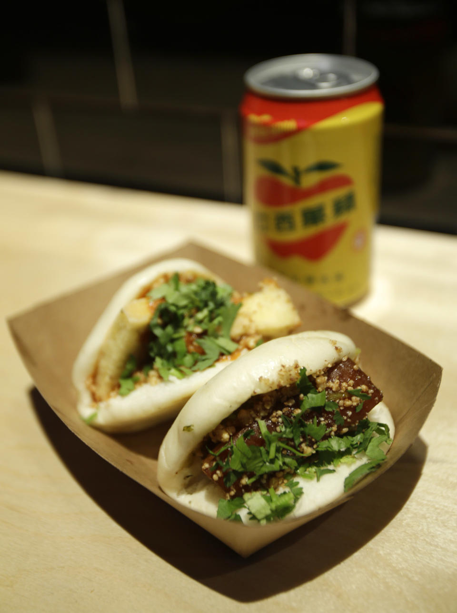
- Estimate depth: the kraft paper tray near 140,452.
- Approx. 383 millimetres.
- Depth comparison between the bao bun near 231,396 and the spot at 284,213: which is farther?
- The spot at 284,213.
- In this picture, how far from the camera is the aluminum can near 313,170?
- Approx. 409 millimetres.
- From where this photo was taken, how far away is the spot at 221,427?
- Approx. 332 millimetres.
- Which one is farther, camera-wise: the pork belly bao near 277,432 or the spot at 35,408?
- The spot at 35,408.
